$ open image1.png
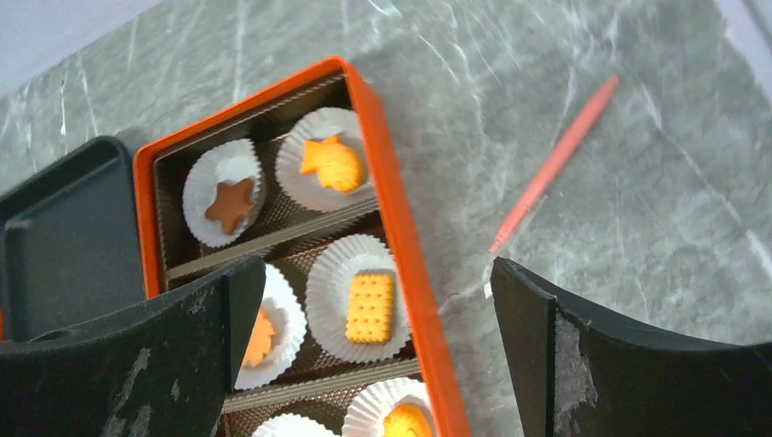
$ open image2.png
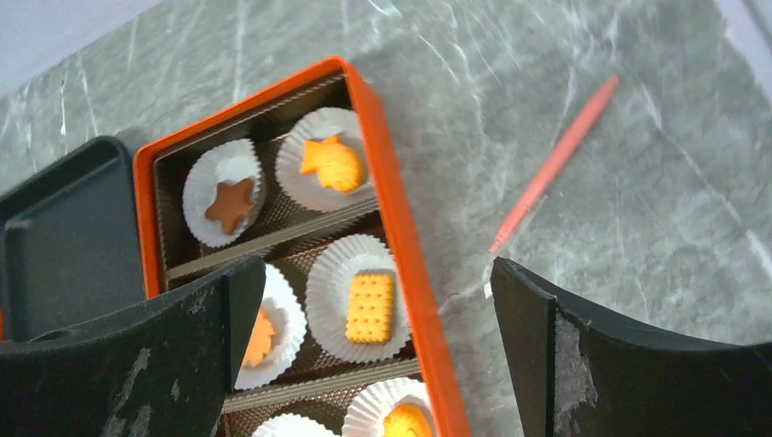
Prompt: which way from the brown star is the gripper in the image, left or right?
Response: Right

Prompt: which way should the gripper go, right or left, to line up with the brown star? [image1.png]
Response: Left

